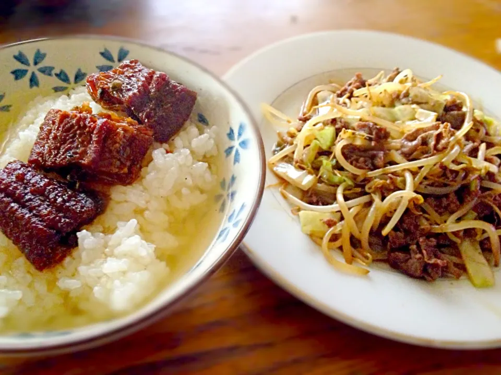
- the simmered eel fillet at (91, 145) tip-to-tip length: 5 cm
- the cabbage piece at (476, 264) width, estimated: 1 cm
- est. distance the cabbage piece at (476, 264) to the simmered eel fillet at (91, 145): 20 cm
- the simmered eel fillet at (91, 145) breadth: 3 cm
